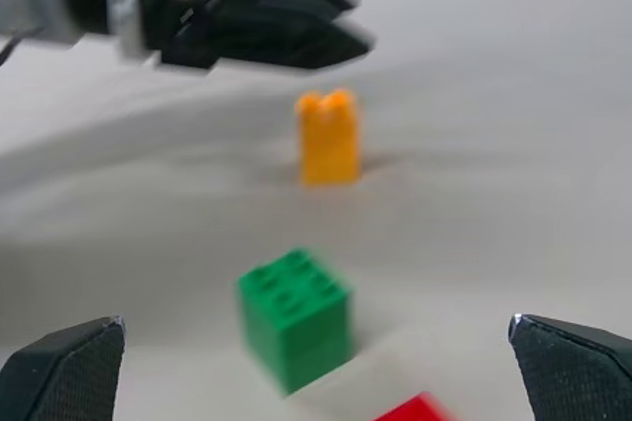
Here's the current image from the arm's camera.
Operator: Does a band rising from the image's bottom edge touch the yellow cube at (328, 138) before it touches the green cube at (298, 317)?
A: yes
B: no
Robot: B
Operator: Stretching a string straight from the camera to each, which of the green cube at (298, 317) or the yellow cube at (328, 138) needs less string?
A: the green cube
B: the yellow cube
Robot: A
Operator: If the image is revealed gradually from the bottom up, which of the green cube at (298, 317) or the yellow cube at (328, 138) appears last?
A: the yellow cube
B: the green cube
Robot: A
